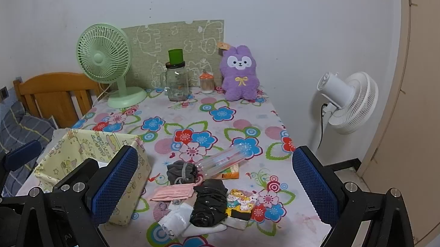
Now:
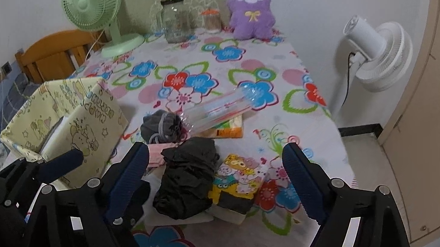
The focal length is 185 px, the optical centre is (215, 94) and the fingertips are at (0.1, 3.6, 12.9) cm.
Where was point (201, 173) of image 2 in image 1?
[220, 199]
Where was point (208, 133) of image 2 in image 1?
[216, 176]
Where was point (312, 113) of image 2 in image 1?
[287, 159]
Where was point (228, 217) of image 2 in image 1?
[237, 225]
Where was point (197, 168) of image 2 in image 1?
[217, 196]
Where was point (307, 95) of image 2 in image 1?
[284, 146]
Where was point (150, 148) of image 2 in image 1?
[178, 187]
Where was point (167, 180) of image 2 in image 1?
[199, 204]
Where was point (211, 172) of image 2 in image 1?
[225, 198]
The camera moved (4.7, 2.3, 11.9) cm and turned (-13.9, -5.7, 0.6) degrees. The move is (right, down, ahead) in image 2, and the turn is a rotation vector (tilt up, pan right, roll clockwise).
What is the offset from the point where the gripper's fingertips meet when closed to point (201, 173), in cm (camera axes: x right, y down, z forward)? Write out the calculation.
Match in image 1: (220, 199)
Lens distortion: large, but it mostly cancels out here
With the camera's turn undone = (220, 199) rotated by (13.9, 5.7, -0.6) degrees = (238, 146)
Shift in x = 238 − 201 = 37 px
Pixels from centre = 238 − 215 = 23 px
Depth = (focal length × move right − pixels from centre × move ahead) / shift = (185 × 4.7 − 23 × 11.9) / 37 = (869.5 − 273.7) / 37 = 595.8 / 37 = 16.1 cm
Right of the camera ≈ -1.3 cm
Down from the camera ≈ 7.4 cm
From the fingertips = (right, down, depth) − fingertips = (-1.3, 7.4, 16.1) − (0.1, 3.6, 12.9) = (-1.4, 3.8, 3.2) cm
Between the fingers? no
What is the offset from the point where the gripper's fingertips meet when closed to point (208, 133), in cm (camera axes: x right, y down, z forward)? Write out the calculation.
Match in image 1: (216, 176)
Lens distortion: small
With the camera's turn undone = (216, 176) rotated by (13.9, 5.7, -0.6) degrees = (234, 127)
Shift in x = 234 − 208 = 26 px
Pixels from centre = 234 − 215 = 19 px
Depth = (focal length × move right − pixels from centre × move ahead) / shift = (185 × 4.7 − 19 × 11.9) / 26 = (869.5 − 226.1) / 26 = 643.4 / 26 = 24.7 cm
Right of the camera = (x − centre x) × depth / focal length = (208 − 215) × 24.7 / 185 = -0.9 cm
Down from the camera = (y − centre y) × depth / focal length = (133 − 94) × 24.7 / 185 = 5.2 cm
From the fingertips = (right, down, depth) − fingertips = (-0.9, 5.2, 24.7) − (0.1, 3.6, 12.9) = (-1.0, 1.6, 11.8) cm
Between the fingers? no
